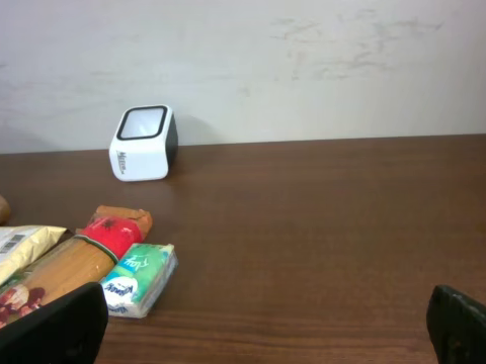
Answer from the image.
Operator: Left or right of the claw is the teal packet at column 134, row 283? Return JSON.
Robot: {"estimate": "left"}
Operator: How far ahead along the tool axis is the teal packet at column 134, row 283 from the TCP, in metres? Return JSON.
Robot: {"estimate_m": 0.160}
